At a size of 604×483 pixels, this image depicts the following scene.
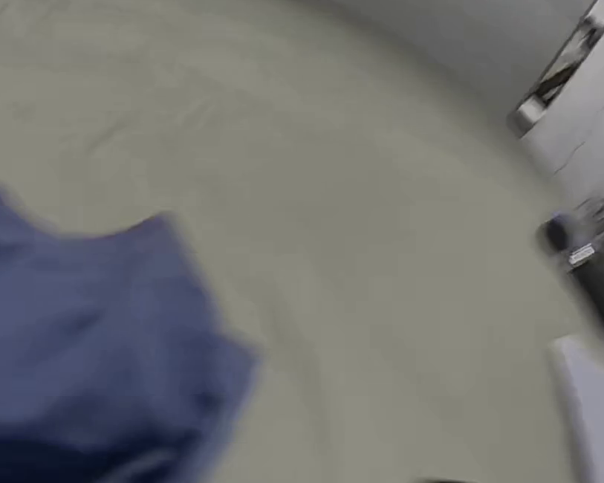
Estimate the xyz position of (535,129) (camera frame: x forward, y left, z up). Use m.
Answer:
(2.291, -1.407, 0.695)

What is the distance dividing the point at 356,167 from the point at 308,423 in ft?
0.748

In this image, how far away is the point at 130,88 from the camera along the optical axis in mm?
254

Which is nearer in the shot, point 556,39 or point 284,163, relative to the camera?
point 284,163

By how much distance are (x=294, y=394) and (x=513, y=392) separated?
193mm

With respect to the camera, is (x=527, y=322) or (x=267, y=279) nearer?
(x=267, y=279)

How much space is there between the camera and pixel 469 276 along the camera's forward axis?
13.79 inches

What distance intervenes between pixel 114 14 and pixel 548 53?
1699mm

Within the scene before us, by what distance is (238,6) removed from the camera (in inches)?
18.88

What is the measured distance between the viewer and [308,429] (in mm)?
169

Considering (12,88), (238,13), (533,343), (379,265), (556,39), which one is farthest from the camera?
(556,39)

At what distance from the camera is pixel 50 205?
168 millimetres

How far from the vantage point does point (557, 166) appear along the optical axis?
2.040 m

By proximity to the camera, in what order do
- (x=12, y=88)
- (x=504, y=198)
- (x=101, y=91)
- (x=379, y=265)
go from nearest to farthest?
(x=12, y=88), (x=101, y=91), (x=379, y=265), (x=504, y=198)

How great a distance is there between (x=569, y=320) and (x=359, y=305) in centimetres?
35.4

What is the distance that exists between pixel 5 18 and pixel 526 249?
58.6cm

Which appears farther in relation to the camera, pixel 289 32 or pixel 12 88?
pixel 289 32

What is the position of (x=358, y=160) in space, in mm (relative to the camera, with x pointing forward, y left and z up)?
(359, -49, 70)

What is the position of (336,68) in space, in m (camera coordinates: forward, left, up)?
(0.493, -0.046, 0.209)

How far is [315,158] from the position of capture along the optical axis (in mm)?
319

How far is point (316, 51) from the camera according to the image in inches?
19.64

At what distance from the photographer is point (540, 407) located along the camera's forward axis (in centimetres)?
28.5

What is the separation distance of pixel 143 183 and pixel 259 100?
0.509 ft
